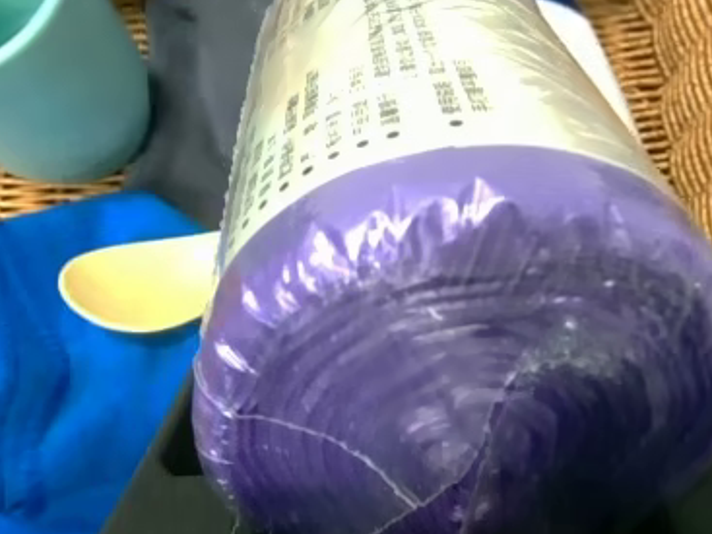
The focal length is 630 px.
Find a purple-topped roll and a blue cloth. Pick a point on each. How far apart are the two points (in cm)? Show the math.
Purple-topped roll: pixel (472, 367), depth ~ 5.8 cm
Blue cloth: pixel (12, 406), depth ~ 17.3 cm
Difference across the image ~ 11.1 cm
Depth difference = 17.3 - 5.8 = 11.5 cm
Straight-line distance = sqrt(difference across the image**2 + depth difference**2) = sqrt(11.1**2 + 11.5**2) = 16.0 cm
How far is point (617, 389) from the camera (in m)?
0.061
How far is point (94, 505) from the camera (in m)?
0.175
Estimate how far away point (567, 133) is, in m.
0.063
